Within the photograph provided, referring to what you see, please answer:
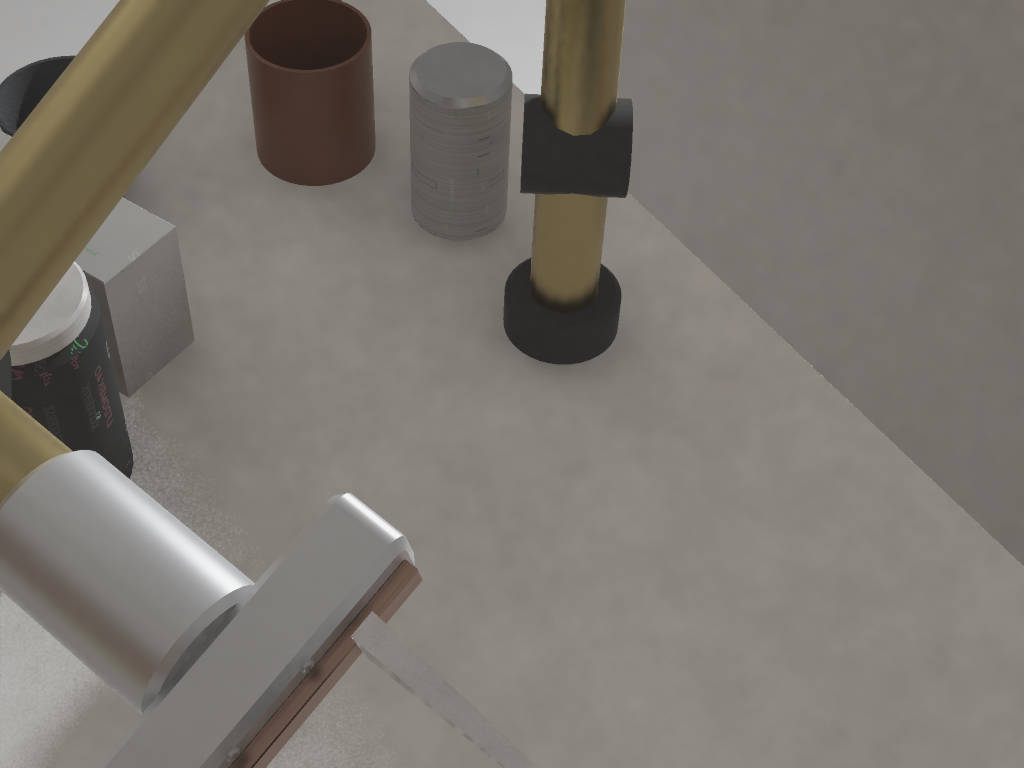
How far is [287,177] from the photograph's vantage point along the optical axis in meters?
1.12

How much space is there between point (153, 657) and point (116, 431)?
44.0 cm

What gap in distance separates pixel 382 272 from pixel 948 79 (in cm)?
46.2

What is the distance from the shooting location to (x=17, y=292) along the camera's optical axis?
1.816 ft

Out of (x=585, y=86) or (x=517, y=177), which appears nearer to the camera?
(x=585, y=86)

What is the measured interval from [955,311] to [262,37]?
1.963ft

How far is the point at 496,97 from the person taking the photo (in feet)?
3.31

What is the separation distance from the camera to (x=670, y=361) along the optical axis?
3.373 ft

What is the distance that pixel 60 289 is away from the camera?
0.84m

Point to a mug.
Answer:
(317, 104)

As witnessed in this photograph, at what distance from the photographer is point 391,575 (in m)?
0.51

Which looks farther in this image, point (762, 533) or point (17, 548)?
point (762, 533)

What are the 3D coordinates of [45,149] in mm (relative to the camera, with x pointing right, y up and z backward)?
(-163, 82, -560)

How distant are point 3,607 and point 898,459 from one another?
0.53m

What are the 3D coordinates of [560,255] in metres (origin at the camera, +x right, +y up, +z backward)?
(0.029, 0.077, -0.969)

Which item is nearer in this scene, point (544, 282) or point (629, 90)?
point (544, 282)

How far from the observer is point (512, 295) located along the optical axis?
101.3 centimetres

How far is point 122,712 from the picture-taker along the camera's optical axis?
2.784ft
